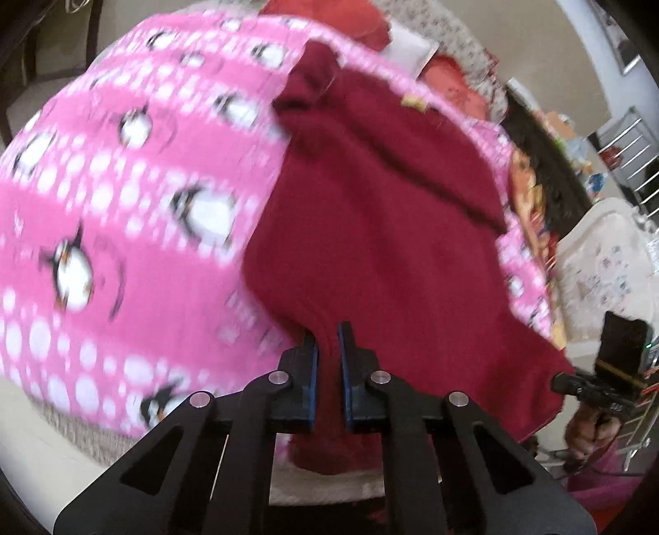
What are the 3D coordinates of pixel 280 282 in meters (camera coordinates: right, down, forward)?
(-0.031, 0.008, 0.168)

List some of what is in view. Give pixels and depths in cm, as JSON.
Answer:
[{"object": "maroon garment", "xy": [370, 231], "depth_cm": 21.4}, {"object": "pink penguin blanket", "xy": [136, 198], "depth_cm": 14.4}]

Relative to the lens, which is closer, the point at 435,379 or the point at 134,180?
the point at 134,180

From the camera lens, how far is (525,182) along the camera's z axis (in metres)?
0.522

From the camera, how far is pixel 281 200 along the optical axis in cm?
19.9

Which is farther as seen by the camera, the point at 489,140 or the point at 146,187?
the point at 489,140

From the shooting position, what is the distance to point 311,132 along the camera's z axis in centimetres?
21.8

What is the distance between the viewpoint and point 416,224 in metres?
0.249

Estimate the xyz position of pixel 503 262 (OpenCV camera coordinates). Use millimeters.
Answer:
(321, -12, 379)

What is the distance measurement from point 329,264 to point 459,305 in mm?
149

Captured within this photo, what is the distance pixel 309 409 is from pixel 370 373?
25 millimetres

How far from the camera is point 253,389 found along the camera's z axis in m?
0.073

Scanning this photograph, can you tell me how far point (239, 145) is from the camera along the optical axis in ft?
0.682

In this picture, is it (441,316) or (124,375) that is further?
(441,316)

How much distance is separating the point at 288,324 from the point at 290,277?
0.032m

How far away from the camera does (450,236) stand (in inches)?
10.78

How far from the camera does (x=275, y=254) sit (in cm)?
17.7

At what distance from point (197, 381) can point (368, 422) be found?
11.6 cm
